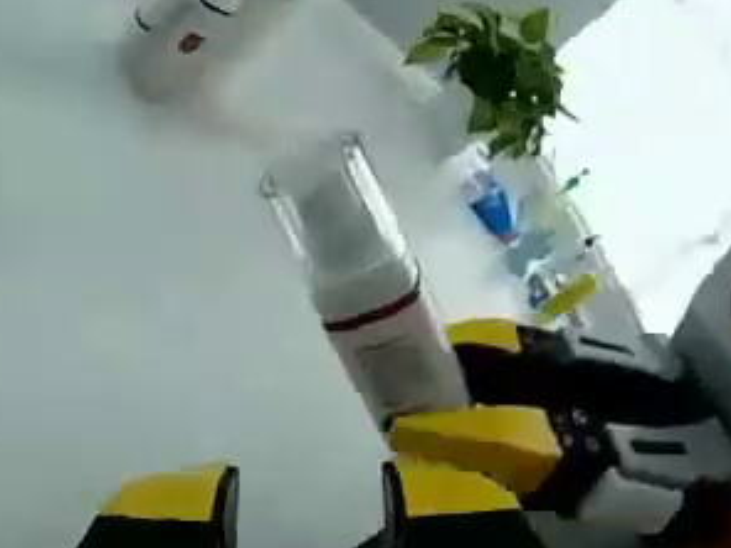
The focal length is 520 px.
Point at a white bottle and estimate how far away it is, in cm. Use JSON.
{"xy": [364, 275], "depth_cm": 12.5}
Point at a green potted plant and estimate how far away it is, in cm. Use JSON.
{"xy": [502, 58], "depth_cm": 99.6}
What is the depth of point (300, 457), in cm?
25.5
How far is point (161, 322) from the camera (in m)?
0.241
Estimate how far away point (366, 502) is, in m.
0.270
